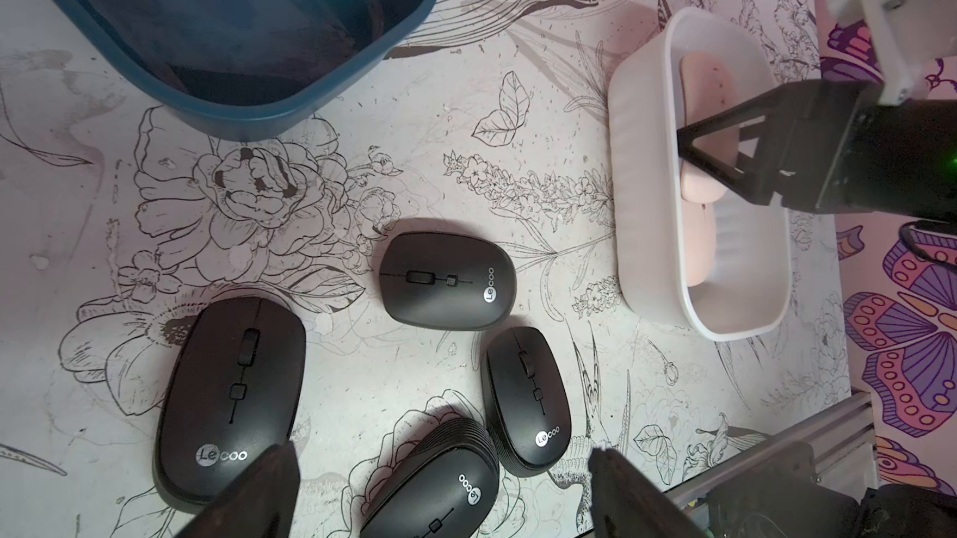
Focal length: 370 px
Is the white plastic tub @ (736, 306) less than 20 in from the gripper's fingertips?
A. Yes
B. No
A
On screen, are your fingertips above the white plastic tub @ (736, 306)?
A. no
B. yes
A
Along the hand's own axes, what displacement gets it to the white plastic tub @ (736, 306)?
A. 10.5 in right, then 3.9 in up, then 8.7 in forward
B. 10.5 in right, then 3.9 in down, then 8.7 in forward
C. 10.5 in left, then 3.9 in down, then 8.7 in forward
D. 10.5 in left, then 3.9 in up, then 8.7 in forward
B
